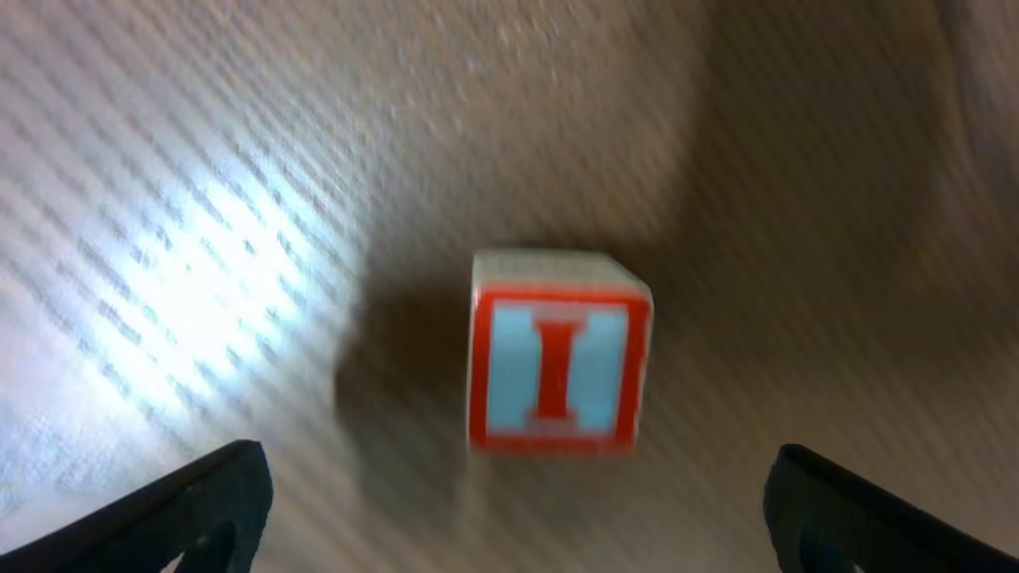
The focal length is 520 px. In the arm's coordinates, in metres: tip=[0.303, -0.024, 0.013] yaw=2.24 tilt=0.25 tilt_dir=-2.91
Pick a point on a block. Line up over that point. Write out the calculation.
Block: at (561, 304)
Going straight down, the gripper lands at: (497, 407)
Error right in the picture: about 0.008 m
Error up in the picture: about 0.032 m
Picture right, in the arm's axes = (cos(yaw), sin(yaw)) = (cos(2.24), sin(2.24)) = (-0.620, 0.784)
Picture up, in the arm's axes = (-sin(yaw), cos(yaw)) = (-0.784, -0.620)
Move = error right * picture right + error up * picture up = 0.008 * (-0.620, 0.784) + 0.032 * (-0.784, -0.620) = (-0.030, -0.014) m
New position = tip + move = (0.303, -0.024) + (-0.030, -0.014) = (0.273, -0.038) m
Distance to move = sqrt((-0.030)^2 + (-0.014)^2) = 0.033 m
Already lined up (within 0.02 m)? 0.033 >= 0.02, so no
